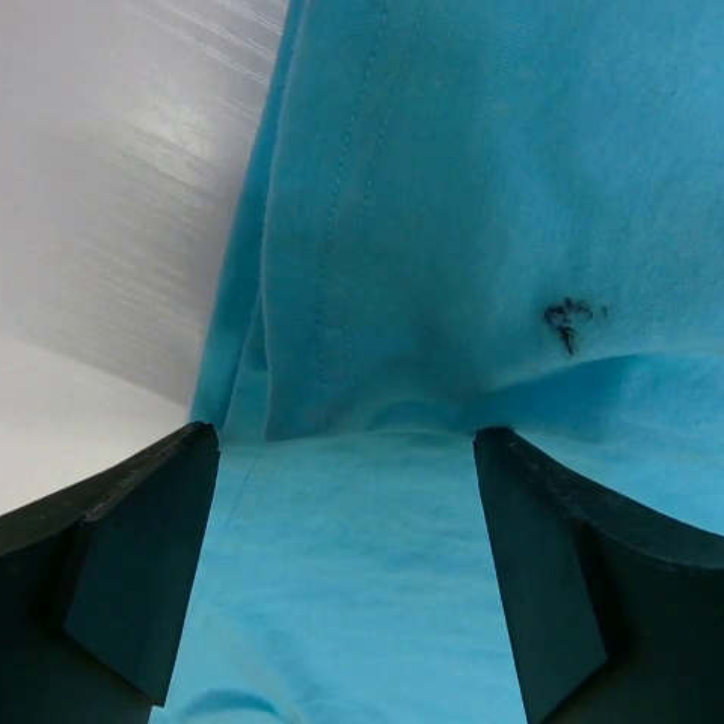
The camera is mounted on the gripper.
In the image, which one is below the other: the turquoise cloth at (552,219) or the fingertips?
The fingertips

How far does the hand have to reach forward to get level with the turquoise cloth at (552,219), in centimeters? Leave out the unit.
1.4

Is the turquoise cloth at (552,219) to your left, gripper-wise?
No

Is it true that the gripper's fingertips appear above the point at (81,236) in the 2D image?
No

